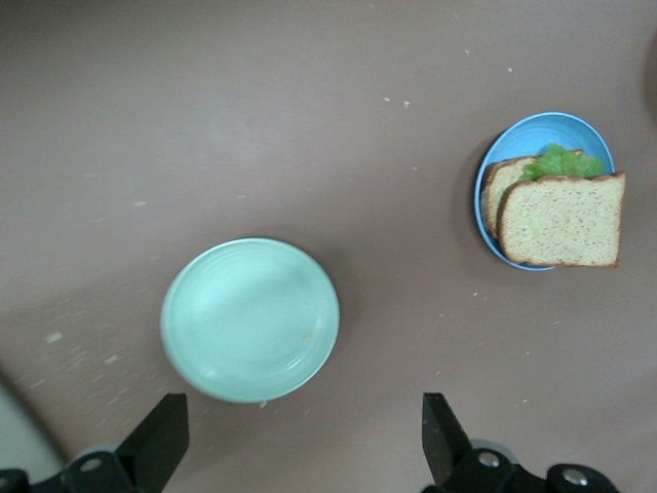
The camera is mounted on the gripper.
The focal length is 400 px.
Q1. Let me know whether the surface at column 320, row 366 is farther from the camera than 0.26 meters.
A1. yes

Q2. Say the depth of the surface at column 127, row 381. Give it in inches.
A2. The depth is 18.4 inches.

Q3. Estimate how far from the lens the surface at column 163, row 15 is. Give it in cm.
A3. Roughly 40.5 centimeters.

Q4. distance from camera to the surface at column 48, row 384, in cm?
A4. Maybe 45.1 centimeters.

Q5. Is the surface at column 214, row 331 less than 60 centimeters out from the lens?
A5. yes

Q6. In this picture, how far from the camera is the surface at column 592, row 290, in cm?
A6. Maybe 56.3 centimeters.

